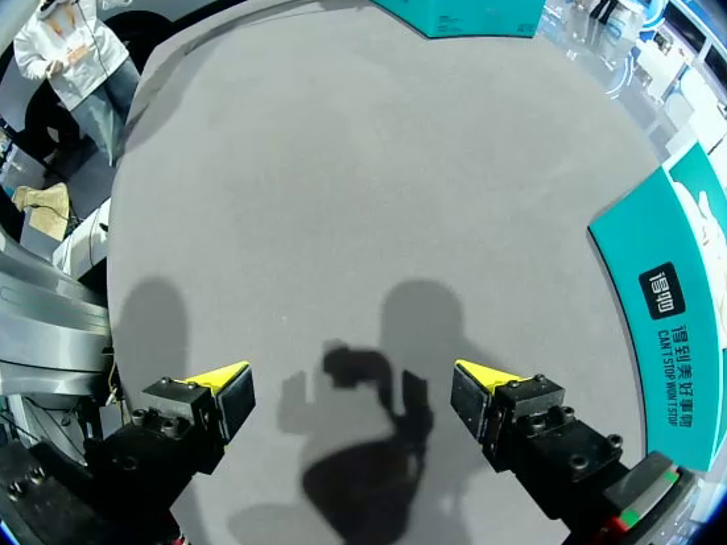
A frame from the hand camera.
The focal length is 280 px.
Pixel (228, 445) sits 21.3 cm from the camera.
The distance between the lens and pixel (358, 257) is 26.1 cm.
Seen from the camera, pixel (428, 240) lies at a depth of 26.2 cm.
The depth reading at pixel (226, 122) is 32.7 cm.
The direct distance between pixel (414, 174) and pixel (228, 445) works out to 33.9 cm.
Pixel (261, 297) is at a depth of 25.6 cm.
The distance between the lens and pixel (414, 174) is 28.2 cm.
